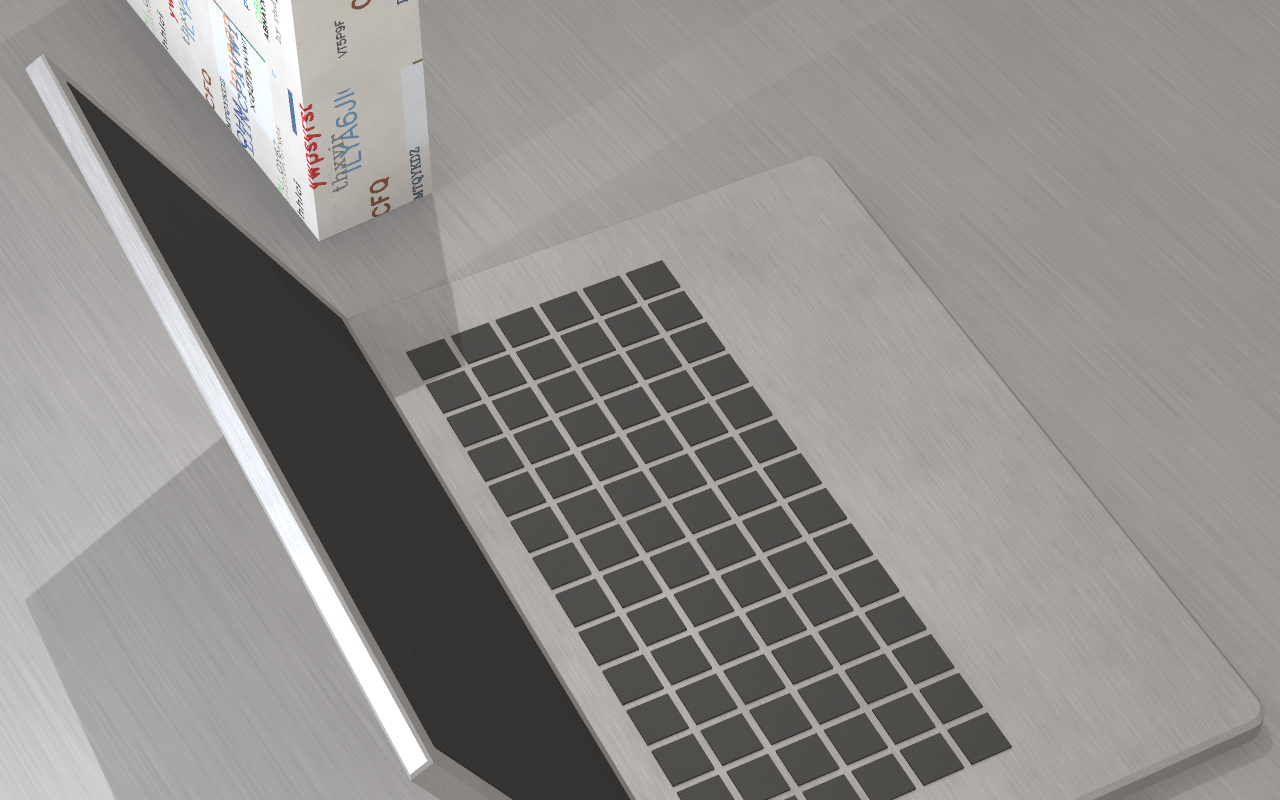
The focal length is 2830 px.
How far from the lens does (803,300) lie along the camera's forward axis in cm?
111.2

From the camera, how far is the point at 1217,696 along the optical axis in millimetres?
984

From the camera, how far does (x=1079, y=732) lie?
974 mm

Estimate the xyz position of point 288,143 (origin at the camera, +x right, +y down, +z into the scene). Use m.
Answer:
(-0.141, -0.103, 1.132)

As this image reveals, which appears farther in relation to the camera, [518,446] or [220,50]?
[220,50]

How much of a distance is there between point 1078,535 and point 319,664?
27.9 centimetres

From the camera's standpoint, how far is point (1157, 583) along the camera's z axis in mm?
1017

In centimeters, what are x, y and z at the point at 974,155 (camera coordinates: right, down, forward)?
(14.0, -10.2, 118.6)

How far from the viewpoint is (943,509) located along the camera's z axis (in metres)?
1.041

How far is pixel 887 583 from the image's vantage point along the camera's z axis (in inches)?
40.01

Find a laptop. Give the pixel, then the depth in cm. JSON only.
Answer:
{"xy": [680, 509], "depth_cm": 103.9}

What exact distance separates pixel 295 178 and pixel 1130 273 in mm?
339

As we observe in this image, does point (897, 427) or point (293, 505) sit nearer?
point (293, 505)

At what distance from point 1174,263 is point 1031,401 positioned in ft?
0.325

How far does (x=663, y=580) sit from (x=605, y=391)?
94 mm

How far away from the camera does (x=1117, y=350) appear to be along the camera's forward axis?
111.1 cm

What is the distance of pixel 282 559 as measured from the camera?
104.0cm

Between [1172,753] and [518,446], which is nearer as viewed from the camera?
[1172,753]
